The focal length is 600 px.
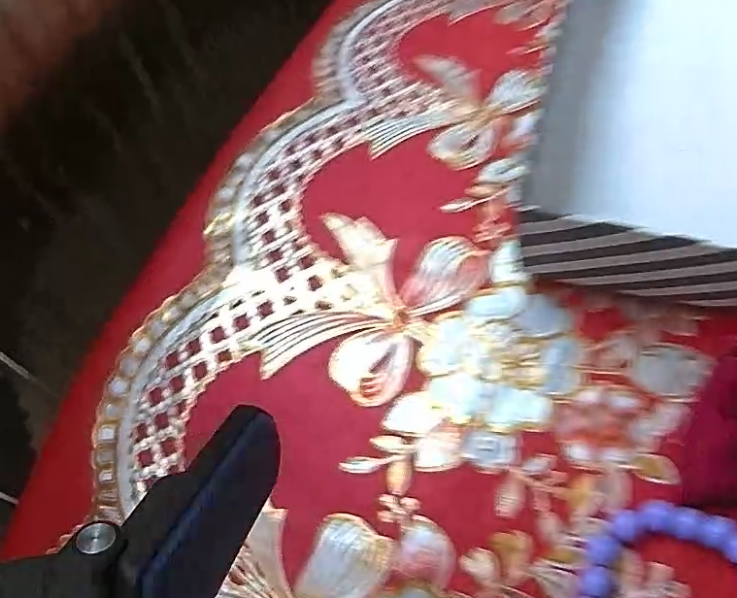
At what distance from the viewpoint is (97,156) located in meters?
0.347

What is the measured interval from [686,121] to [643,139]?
2.4cm

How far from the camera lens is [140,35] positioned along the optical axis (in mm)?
348

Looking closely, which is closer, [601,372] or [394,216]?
[601,372]

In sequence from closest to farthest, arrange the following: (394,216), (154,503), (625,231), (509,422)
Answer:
(154,503)
(625,231)
(509,422)
(394,216)

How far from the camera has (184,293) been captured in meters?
0.231

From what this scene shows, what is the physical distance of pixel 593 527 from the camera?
0.151 meters

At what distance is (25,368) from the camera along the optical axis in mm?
317

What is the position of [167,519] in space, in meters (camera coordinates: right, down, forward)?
(-0.032, 0.033, 0.084)

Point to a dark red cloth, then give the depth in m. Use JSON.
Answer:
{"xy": [728, 426], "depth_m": 0.144}

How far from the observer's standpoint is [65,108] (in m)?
0.314

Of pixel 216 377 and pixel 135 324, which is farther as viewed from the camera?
pixel 135 324

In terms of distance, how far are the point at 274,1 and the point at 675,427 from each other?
453 mm

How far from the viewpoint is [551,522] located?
15.6 cm

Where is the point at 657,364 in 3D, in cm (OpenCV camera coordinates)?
(8.9, 2.2, 17.1)

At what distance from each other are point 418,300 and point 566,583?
0.341ft

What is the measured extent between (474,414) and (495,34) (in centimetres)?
19.7

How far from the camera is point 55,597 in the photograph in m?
0.067
